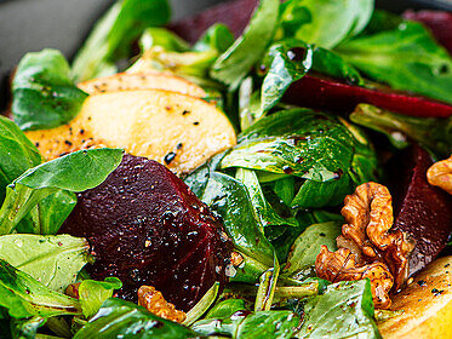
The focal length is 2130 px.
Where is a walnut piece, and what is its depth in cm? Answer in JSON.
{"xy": [367, 245], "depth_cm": 55.9}
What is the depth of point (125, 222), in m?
0.553
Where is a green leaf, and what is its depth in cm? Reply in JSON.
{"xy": [439, 132], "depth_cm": 60.2}
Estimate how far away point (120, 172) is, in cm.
55.9
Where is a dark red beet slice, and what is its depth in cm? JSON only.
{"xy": [250, 4], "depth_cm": 64.5}
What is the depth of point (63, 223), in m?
0.564
